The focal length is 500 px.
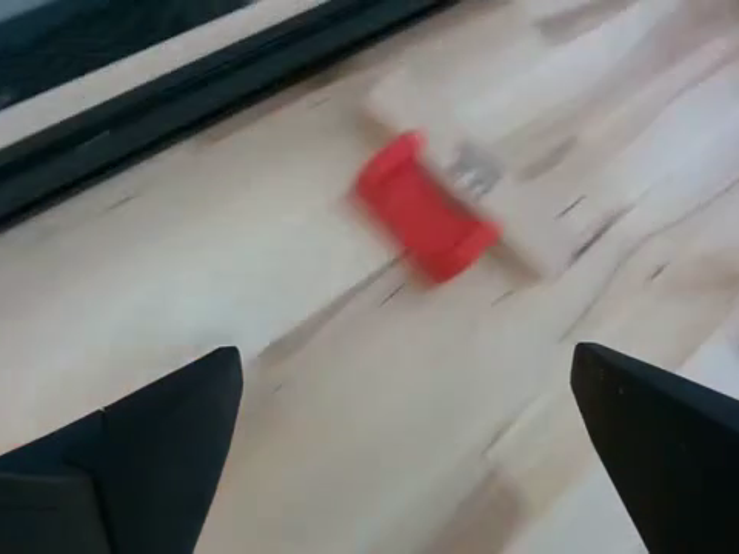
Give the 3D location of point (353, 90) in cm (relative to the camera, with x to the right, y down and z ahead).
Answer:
(-0.8, -9.1, 24.4)

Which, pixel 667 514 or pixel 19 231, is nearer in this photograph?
pixel 667 514

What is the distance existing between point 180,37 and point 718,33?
1.082 feet

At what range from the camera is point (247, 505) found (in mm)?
190

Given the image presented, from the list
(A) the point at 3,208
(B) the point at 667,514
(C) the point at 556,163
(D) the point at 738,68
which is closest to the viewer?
(B) the point at 667,514

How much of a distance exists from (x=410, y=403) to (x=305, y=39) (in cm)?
17.0

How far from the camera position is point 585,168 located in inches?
10.67

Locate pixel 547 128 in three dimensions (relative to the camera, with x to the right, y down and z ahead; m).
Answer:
(0.096, -0.080, 0.270)

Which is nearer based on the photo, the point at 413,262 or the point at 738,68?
the point at 413,262

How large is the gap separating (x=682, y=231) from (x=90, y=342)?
0.30 m

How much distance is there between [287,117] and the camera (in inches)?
9.11

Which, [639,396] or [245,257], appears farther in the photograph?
[245,257]

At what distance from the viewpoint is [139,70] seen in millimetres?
208

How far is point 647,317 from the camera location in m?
0.26

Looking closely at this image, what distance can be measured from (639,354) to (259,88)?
0.23 metres

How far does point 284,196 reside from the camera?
22.3 centimetres

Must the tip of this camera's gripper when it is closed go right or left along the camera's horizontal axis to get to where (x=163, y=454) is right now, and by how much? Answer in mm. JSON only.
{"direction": "left", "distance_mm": 39}

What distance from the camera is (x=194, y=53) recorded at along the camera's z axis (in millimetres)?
213

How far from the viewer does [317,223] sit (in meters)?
0.22

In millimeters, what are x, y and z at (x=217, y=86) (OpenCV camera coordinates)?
(-65, -81, 213)

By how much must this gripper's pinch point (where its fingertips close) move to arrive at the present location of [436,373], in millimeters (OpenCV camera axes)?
(22, 23, 113)

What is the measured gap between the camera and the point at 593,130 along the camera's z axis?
27.8cm

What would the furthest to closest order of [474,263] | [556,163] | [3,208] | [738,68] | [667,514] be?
[738,68], [556,163], [474,263], [3,208], [667,514]

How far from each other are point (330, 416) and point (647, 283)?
181 millimetres

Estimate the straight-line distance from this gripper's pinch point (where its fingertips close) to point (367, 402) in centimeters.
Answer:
10.8

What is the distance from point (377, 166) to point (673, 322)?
0.591ft

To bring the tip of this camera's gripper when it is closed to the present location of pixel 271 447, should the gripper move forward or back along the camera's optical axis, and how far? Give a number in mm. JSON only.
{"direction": "forward", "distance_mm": 88}
